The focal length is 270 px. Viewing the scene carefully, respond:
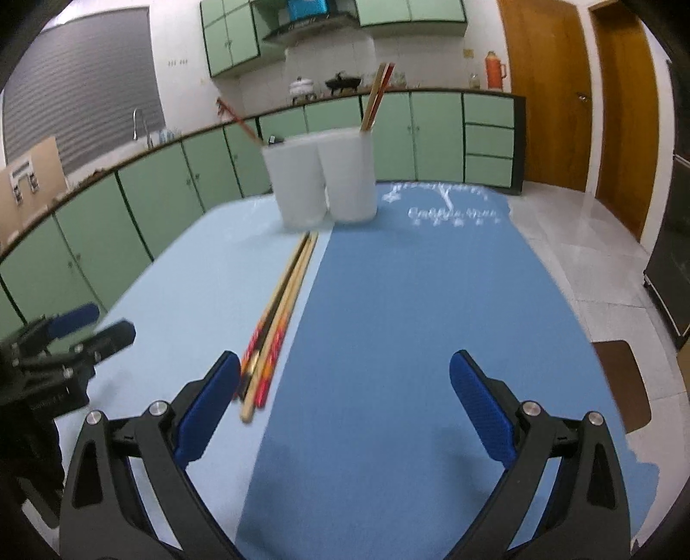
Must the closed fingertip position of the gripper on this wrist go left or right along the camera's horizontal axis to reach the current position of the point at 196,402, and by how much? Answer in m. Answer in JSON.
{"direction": "left", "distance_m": 0.050}

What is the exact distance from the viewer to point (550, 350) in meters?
0.152

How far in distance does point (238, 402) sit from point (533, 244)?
1449mm

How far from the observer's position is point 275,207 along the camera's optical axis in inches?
17.81

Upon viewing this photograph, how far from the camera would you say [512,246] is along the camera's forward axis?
26.3 centimetres

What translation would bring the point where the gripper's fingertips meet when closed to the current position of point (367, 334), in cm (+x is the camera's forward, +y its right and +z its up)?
(7.0, 1.6, -0.4)

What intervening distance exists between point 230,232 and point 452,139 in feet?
5.771

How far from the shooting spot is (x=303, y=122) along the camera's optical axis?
1.825 m

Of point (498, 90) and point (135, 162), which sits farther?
point (498, 90)

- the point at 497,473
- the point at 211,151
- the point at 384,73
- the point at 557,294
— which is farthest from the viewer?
the point at 211,151

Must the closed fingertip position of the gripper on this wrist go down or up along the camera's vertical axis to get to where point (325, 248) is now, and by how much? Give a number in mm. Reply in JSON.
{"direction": "up", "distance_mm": 76}

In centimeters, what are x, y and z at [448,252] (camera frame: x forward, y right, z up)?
(27.0, 11.1, 3.2)

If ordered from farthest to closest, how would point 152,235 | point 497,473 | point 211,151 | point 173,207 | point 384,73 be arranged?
point 211,151 > point 173,207 > point 152,235 > point 384,73 > point 497,473

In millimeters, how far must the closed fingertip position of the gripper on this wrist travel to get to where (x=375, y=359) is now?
58

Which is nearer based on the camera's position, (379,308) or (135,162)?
(379,308)

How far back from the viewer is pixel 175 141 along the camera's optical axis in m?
1.215

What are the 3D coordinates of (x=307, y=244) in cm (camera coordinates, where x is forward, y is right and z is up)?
(31.8, -4.6, 4.5)

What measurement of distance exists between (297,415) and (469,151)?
1.966 m

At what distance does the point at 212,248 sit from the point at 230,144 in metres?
1.801

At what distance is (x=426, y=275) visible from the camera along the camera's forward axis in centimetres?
24.5

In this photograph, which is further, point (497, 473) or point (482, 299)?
point (482, 299)

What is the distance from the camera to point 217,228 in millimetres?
430

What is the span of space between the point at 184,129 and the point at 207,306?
2380 millimetres

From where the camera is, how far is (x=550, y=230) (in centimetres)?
120.3

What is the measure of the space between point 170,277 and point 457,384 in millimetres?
376

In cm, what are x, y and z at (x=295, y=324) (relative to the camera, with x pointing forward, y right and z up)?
(21.9, -4.2, -3.6)

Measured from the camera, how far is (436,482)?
105mm
